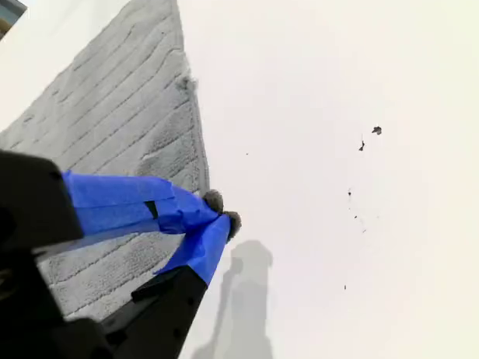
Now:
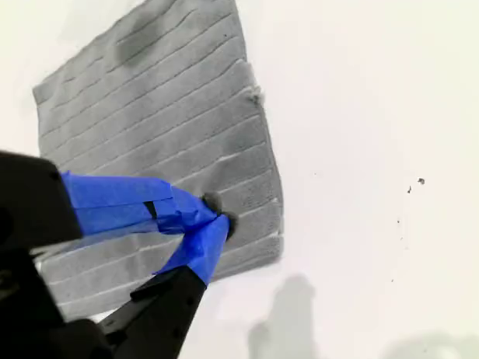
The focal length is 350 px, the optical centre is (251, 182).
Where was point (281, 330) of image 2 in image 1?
out of view
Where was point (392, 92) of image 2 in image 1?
[331, 36]
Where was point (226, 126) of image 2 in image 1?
[155, 122]
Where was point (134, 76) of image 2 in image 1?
[81, 98]
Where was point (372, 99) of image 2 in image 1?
[310, 50]
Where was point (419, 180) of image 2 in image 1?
[374, 130]
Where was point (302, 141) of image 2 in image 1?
[232, 118]
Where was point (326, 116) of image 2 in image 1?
[258, 83]
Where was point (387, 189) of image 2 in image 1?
[332, 150]
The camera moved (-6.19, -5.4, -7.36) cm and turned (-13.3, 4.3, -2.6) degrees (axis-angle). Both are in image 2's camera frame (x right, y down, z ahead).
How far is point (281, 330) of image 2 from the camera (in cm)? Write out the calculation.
Match in image 1: out of view, so can't triangulate
Depth ~ 24.7 cm
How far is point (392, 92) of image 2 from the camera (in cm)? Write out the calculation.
Match in image 1: (331, 36)
Lens distortion: small
With the camera's turn undone = (331, 36) rotated by (13.3, -4.3, 2.6) degrees = (322, -64)
Parallax in y = -64 - 92 = -156 px
Pixels from centre = -64 - 182 = -246 px
Depth = (focal length * move down - pixels from centre * move ahead) / parallax = (350 * (-5.4) - (-246) * (-7.36)) / (-156) = (-1890 - 1810.56) / (-156) = -3700.56 / (-156) = 23.7 cm
